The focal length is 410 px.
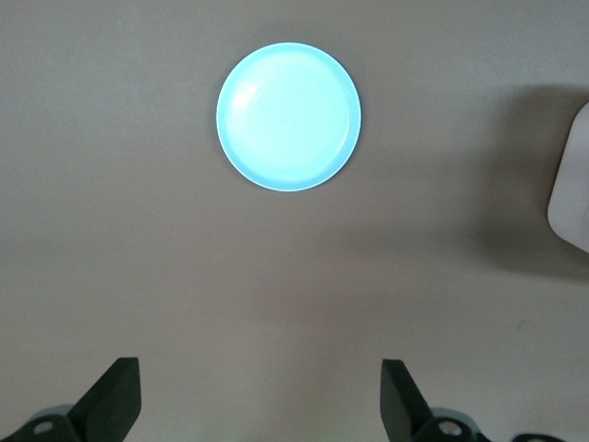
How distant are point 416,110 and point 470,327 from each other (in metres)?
0.329

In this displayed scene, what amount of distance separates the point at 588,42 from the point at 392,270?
0.379 m

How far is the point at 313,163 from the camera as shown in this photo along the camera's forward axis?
55.2 cm

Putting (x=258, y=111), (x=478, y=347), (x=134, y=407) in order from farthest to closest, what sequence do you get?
(x=478, y=347) > (x=258, y=111) > (x=134, y=407)

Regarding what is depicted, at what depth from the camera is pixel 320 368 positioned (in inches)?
24.87

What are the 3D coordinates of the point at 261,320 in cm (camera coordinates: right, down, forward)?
(-5.0, 15.0, 61.4)

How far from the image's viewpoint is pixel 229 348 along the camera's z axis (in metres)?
0.625

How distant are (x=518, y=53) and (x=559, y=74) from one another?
0.201 feet

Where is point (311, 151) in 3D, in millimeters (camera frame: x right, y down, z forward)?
(22, -92, 549)

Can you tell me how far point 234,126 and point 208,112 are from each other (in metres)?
0.040

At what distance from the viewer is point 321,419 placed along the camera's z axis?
653mm

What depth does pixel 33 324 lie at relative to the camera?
61.8cm

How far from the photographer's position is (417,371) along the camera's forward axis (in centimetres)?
63.2

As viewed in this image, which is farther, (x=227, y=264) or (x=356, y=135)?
(x=227, y=264)

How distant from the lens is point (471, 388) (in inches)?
25.15

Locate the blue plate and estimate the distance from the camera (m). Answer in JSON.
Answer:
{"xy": [290, 116], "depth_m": 0.538}

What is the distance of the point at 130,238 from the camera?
0.585 meters

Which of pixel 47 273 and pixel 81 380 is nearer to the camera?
pixel 47 273
